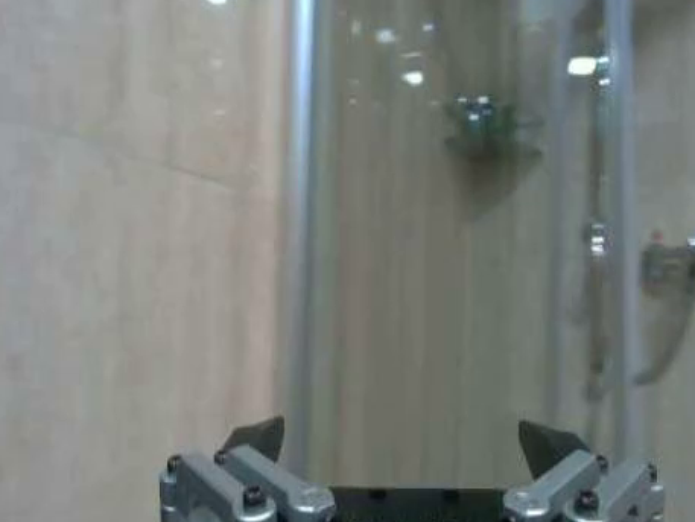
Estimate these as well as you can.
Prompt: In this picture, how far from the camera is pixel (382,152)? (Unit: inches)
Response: 30.2 inches

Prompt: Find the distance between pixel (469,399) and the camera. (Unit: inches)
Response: 54.0 inches

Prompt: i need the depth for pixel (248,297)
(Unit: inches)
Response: 28.2 inches

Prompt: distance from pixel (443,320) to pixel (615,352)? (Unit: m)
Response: 0.713 meters

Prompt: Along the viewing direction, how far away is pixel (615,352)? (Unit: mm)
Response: 551 millimeters

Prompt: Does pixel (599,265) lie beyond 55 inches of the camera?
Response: nope

